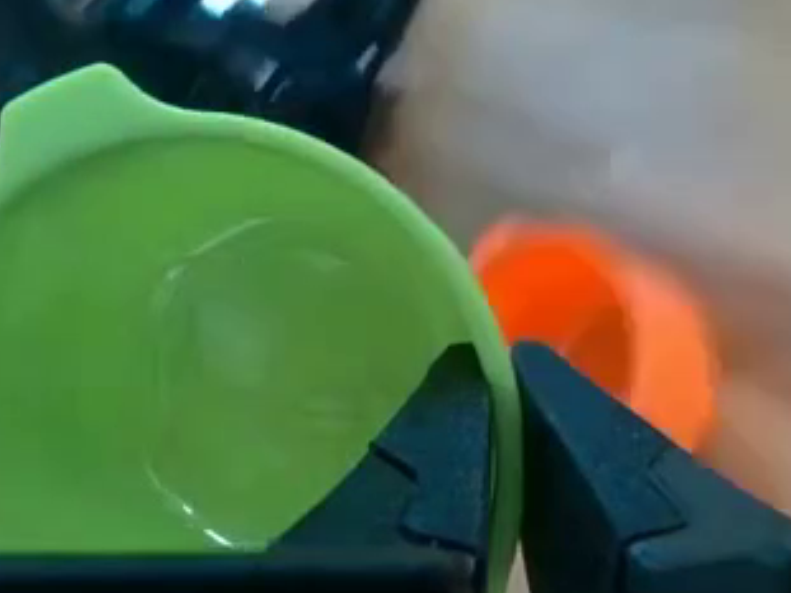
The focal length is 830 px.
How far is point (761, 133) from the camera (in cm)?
27.7
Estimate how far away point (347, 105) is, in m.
0.434
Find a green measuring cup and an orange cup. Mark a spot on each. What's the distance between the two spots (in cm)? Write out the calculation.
Green measuring cup: pixel (194, 299), depth: about 12.5 cm
Orange cup: pixel (586, 299), depth: about 26.4 cm
Gap across the image: about 8.7 cm
Depth gap = 26.4 - 12.5 = 13.9 cm
Straight-line distance = sqrt(gap across the image^2 + depth gap^2) = sqrt(8.7^2 + 13.9^2) = 16.4 cm
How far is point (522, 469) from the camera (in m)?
0.088
